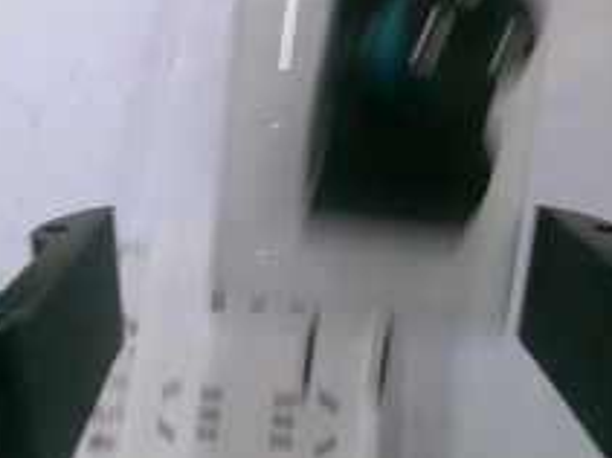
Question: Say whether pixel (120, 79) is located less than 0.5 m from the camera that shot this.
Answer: yes

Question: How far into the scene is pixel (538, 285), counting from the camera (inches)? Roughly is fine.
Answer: approximately 5 in

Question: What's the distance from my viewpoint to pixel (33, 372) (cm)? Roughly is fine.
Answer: approximately 8 cm

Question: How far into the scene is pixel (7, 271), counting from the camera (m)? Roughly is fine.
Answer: approximately 0.27 m

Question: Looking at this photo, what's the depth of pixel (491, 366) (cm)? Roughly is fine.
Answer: approximately 23 cm

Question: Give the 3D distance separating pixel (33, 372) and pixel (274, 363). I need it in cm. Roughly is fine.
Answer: approximately 14 cm

